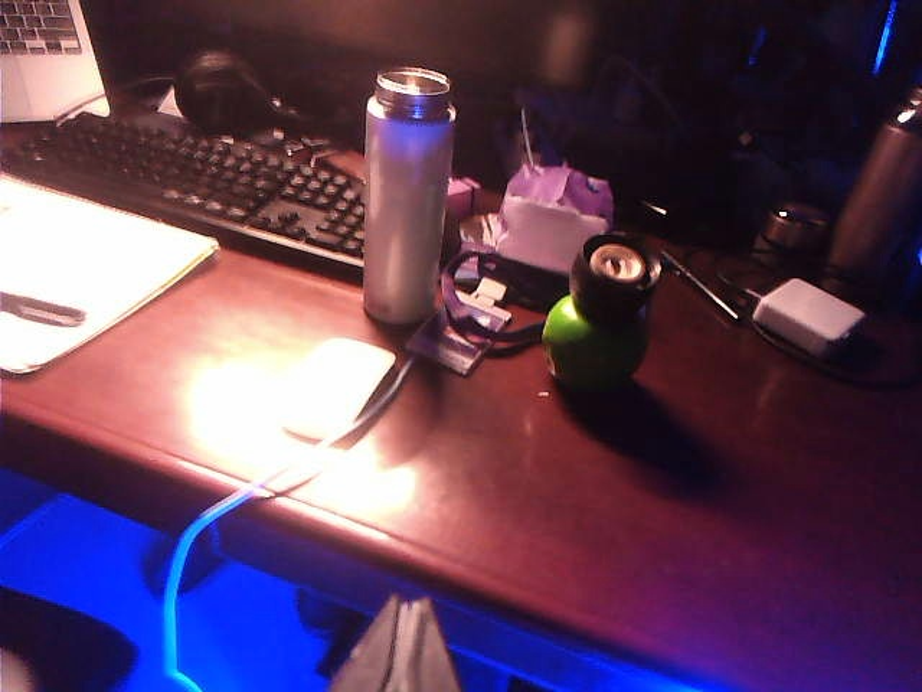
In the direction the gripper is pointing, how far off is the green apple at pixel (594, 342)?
36.6 centimeters

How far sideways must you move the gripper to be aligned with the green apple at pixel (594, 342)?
9.6 centimeters to the right

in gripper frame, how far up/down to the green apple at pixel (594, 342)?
15.4 centimeters down

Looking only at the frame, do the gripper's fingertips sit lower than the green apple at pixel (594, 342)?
yes

